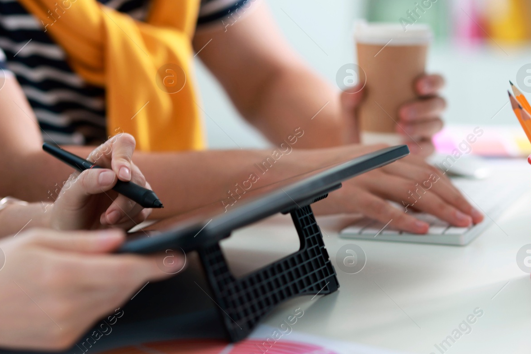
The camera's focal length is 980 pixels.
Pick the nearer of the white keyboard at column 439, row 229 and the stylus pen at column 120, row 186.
The stylus pen.
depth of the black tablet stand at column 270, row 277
Roughly 76.4 cm.
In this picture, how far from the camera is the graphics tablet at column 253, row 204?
Roughly 68.8 cm.
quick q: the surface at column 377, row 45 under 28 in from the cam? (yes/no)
No.
